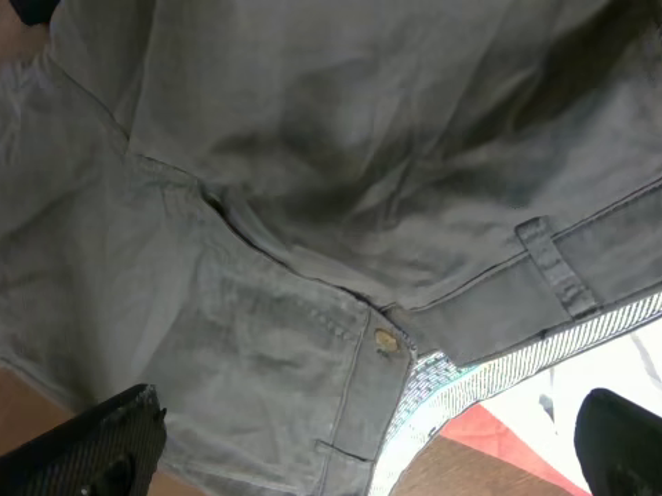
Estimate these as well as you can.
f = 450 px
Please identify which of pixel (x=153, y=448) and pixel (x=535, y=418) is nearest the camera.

pixel (x=153, y=448)

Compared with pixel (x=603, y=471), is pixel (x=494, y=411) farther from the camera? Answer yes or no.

yes

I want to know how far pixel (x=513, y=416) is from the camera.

about 25.6 cm

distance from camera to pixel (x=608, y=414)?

about 8.0 cm

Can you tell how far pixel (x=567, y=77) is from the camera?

about 16.3 cm

